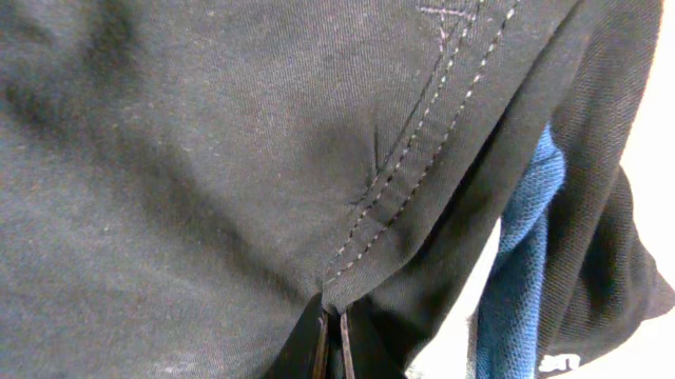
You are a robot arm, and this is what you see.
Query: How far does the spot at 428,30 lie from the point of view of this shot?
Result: 3.9 inches
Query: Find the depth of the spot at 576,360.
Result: 4.3 inches
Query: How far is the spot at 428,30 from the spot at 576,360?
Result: 4.5 inches
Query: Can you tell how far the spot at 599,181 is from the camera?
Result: 3.7 inches
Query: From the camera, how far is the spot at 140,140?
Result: 4.4 inches
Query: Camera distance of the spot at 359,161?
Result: 4.1 inches
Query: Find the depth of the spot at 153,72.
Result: 4.2 inches
